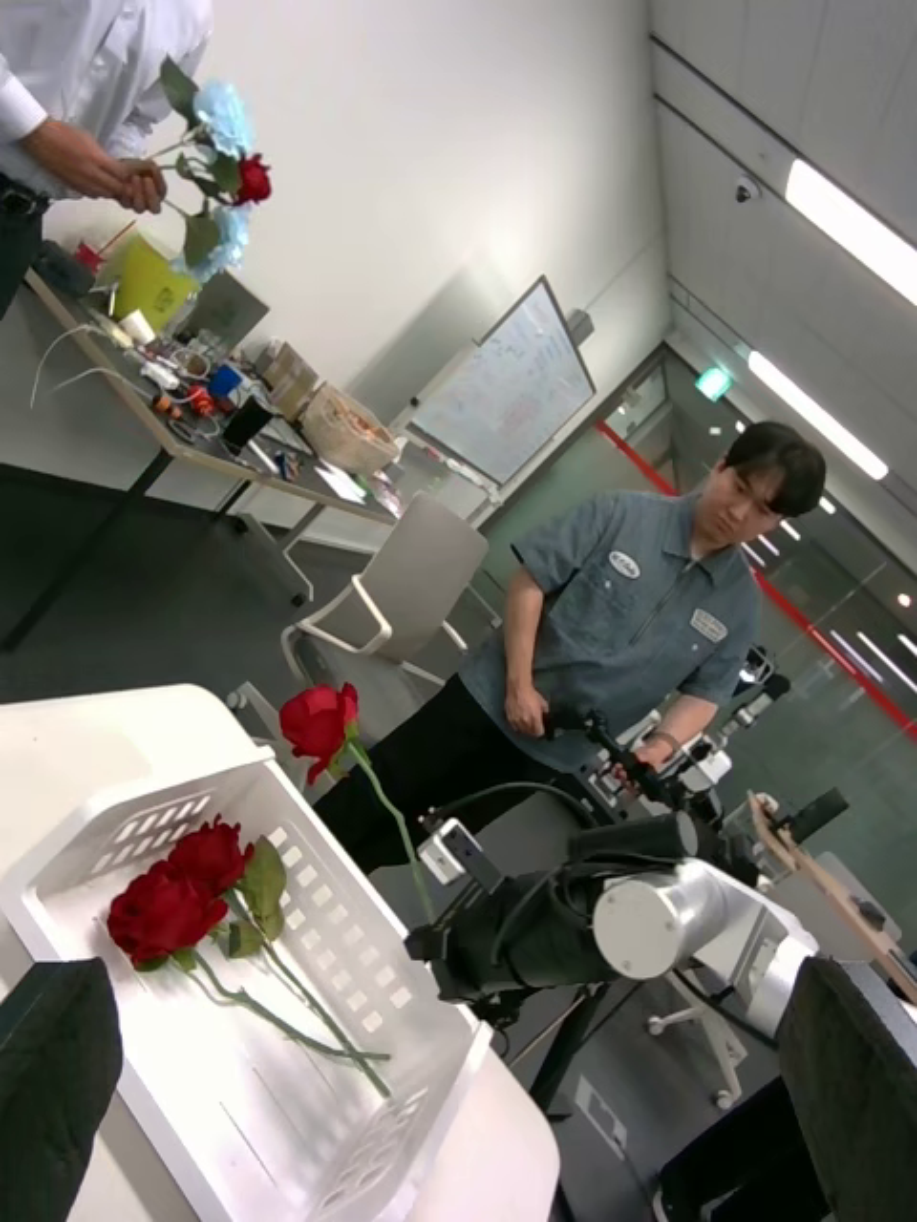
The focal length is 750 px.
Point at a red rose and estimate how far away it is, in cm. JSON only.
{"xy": [161, 909], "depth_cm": 60.6}
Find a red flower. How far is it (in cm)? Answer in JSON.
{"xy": [214, 860], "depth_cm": 69.7}
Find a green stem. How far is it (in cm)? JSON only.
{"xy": [363, 1058], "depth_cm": 72.0}
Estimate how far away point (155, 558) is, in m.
2.949
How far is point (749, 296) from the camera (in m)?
4.592
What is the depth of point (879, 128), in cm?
275.0
